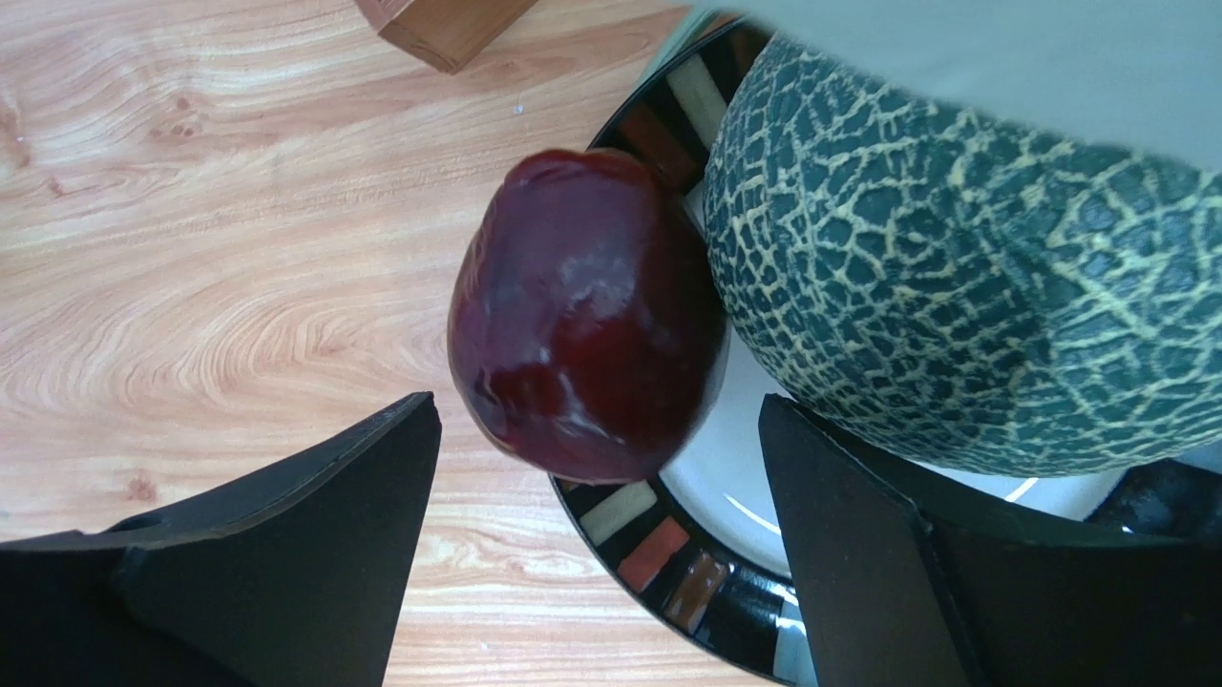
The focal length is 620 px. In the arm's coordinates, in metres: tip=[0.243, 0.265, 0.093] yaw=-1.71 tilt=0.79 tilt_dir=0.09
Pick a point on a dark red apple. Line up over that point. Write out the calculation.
Dark red apple: pixel (585, 317)
Spot straight below the gripper: (600, 412)
Error right in the picture ≈ 0.004 m
Error up in the picture ≈ 0.025 m
Picture right, in the arm's axes = (cos(yaw), sin(yaw)) = (cos(-1.71), sin(-1.71)) = (-0.139, -0.990)
Picture up, in the arm's axes = (-sin(yaw), cos(yaw)) = (0.990, -0.139)
Move = error right × picture right + error up × picture up = 0.004 × (-0.139, -0.990) + 0.025 × (0.990, -0.139) = (0.024, -0.007) m
New position = tip + move = (0.243, 0.265) + (0.024, -0.007) = (0.267, 0.258) m
Length of the move = √(0.024² + (-0.007)²) = 0.025 m
Lined up to begin with (within 0.02 m)? 0.025 ≥ 0.02, so no
